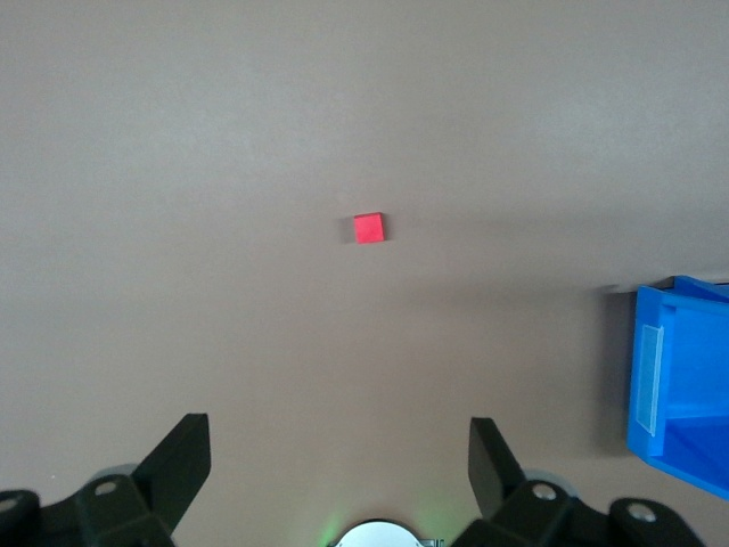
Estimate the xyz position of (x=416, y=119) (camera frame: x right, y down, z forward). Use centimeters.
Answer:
(6.3, -20.7, 57.2)

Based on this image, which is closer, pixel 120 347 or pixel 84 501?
pixel 84 501

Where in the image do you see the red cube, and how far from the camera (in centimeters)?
(368,228), 58.6 centimeters

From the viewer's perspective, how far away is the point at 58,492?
70.9 cm

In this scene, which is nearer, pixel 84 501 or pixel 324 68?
pixel 84 501

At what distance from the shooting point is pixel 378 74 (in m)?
0.560

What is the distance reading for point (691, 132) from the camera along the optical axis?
56.8 centimetres

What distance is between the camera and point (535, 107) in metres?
0.565

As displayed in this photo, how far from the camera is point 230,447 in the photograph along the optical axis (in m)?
0.681

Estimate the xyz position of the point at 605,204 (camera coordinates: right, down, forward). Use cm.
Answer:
(31.9, -9.9, 58.9)

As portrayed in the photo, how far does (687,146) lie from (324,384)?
590mm

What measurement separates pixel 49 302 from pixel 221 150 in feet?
1.128

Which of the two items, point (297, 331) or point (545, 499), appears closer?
point (545, 499)

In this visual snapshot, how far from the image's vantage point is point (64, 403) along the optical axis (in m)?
0.673

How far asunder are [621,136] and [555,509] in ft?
1.974

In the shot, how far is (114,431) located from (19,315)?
0.728ft

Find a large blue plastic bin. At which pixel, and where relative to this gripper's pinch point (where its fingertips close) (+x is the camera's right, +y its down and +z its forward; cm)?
(684, 377), offset (47.5, 8.4, 47.9)

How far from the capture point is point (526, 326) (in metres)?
0.630

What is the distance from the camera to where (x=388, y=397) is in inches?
25.87
